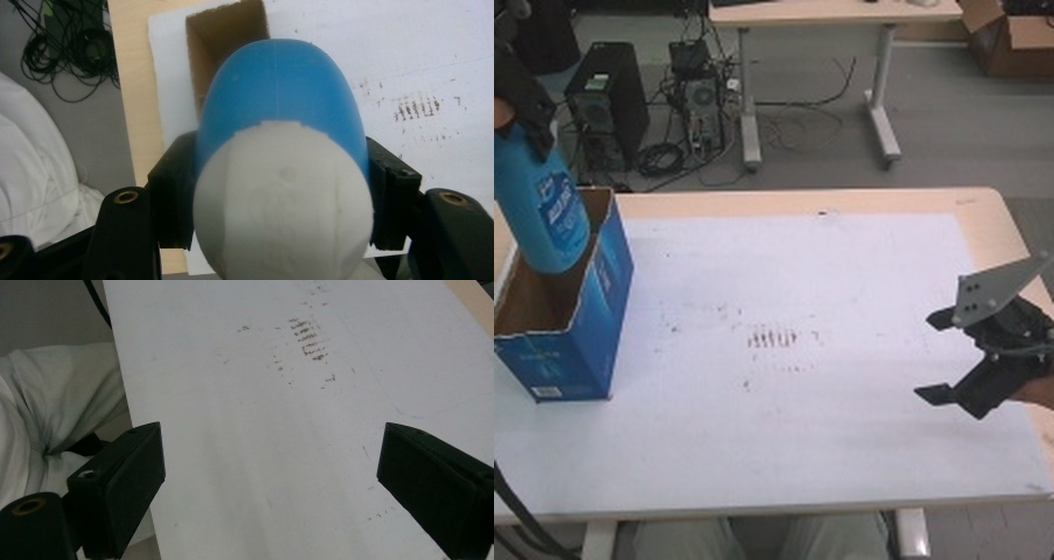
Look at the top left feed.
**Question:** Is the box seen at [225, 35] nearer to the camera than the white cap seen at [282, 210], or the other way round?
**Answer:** the white cap

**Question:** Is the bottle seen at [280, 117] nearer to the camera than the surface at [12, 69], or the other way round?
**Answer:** the bottle seen at [280, 117]

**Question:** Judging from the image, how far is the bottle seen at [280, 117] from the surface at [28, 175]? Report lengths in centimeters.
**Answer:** around 159 cm

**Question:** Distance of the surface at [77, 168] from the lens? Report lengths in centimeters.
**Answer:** around 129 cm

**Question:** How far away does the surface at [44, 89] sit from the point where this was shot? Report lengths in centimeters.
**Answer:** around 132 cm

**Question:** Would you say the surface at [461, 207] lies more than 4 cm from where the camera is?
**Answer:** yes

